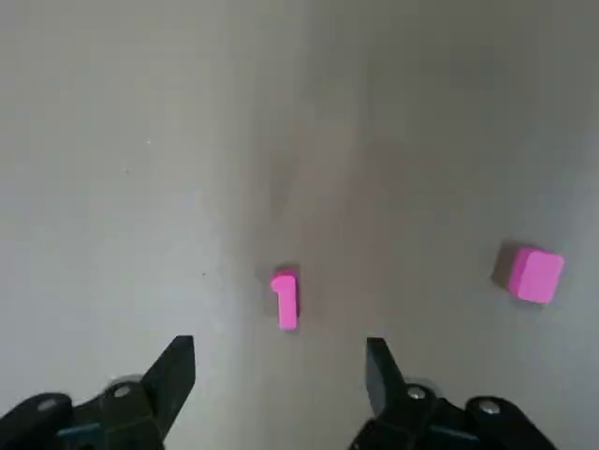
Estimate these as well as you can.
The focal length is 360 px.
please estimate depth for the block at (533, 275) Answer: Roughly 0.230 m
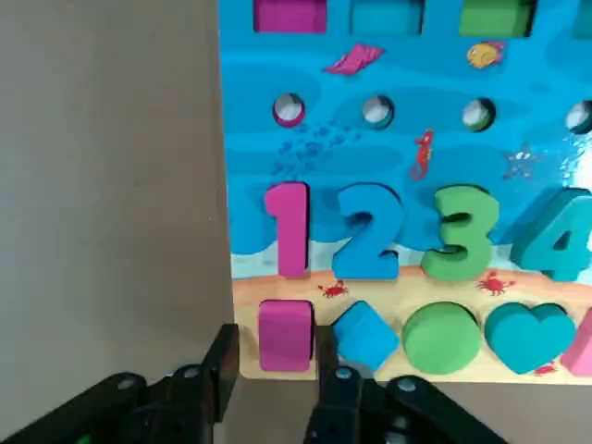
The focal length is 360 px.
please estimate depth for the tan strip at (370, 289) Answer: Roughly 0.151 m
